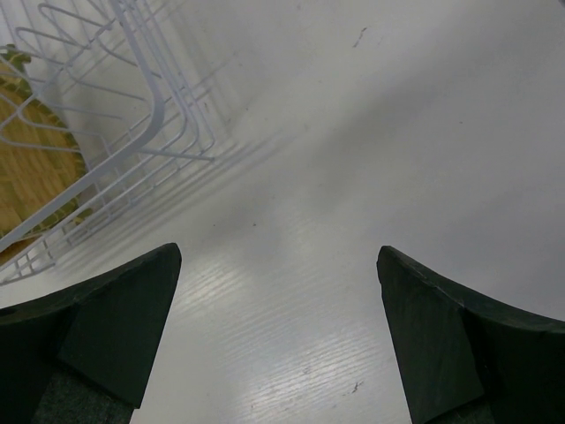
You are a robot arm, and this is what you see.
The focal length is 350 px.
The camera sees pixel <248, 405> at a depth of 30 cm.
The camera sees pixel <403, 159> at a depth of 27 cm.
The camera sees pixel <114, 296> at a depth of 10 cm.
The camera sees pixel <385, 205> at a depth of 27 cm.
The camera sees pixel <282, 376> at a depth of 29 cm.
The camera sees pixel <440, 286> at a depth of 10 cm.
